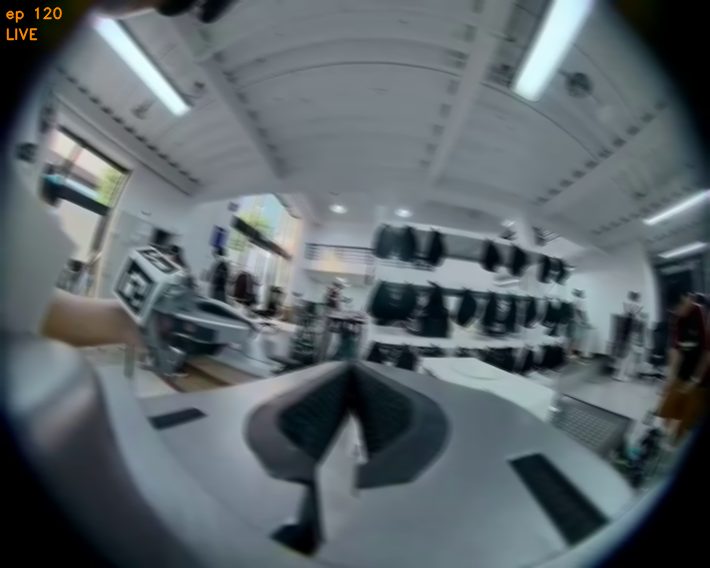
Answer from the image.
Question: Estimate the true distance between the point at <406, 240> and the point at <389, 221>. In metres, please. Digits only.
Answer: 0.21

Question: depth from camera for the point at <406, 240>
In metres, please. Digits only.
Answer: 1.16

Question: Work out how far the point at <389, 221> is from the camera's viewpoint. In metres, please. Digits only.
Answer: 1.24

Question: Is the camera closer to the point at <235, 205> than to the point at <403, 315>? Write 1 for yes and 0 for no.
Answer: 0

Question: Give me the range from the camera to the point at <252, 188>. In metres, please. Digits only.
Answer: 2.07

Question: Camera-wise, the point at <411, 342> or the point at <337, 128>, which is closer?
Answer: point at <411, 342>

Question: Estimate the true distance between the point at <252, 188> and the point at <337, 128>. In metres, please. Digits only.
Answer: 1.51

